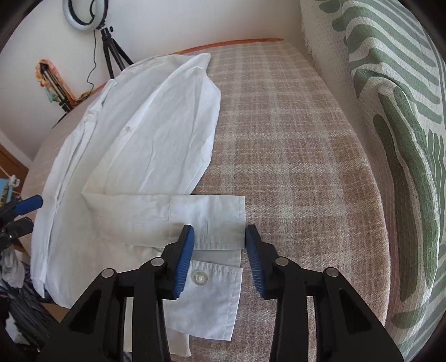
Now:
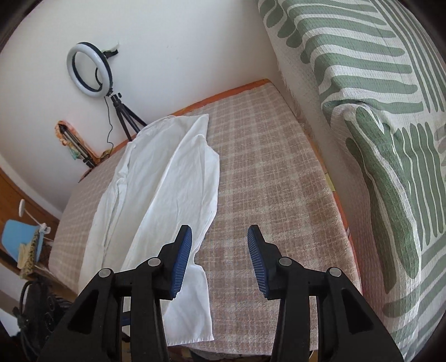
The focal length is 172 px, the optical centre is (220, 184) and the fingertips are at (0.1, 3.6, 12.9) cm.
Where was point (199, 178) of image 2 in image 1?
[190, 113]
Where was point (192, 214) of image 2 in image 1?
[173, 161]
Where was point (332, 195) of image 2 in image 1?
[370, 169]
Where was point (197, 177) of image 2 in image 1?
[187, 111]
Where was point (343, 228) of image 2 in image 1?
[383, 215]
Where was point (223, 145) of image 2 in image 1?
[226, 84]
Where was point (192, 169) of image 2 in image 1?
[181, 102]
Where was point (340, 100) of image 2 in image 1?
[377, 73]
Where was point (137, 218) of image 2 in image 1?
[98, 162]
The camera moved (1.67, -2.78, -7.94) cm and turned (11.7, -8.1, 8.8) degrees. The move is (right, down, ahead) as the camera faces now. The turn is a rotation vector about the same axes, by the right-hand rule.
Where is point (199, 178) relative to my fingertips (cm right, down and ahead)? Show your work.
Match in image 1: (190, 113)
Lens distortion: too large to triangulate
Estimated depth ≈ 27.9 cm
Right of the camera = (x - centre x) * depth / focal length = (199 - 220) * 27.9 / 172 = -3.4 cm
Down from the camera = (y - centre y) * depth / focal length = (178 - 184) * 27.9 / 172 = -1.0 cm
From the fingertips = (right, down, depth) - fingertips = (-3.4, -1.0, 27.9) - (0.1, 3.6, 12.9) = (-3.5, -4.6, 15.0) cm
Would the fingertips close on that exact spot? no
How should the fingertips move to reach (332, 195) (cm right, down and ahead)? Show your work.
Match in image 1: (370, 169)
Lens distortion: too large to triangulate
Estimated depth ≈ 17.4 cm
Right of the camera ≈ 13.4 cm
Down from the camera ≈ 1.3 cm
From the fingertips = (right, down, depth) - fingertips = (13.4, 1.3, 17.4) - (0.1, 3.6, 12.9) = (13.3, -2.3, 4.5) cm
Would the fingertips close on that exact spot? no
